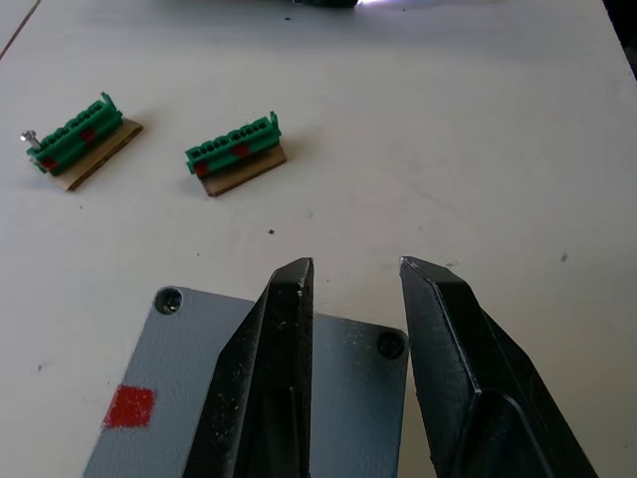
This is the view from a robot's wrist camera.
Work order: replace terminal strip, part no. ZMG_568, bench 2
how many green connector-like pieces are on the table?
Two
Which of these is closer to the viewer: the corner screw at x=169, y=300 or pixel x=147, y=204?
corner screw at x=169, y=300
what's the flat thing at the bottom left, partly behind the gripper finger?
A grey plate with a red patch
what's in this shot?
A black two-finger gripper over a pale table, with a grey plate marked in red below it and two green terminal-block-like parts on brown bases further back.
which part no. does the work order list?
The work order lists part no. ZMG_568.
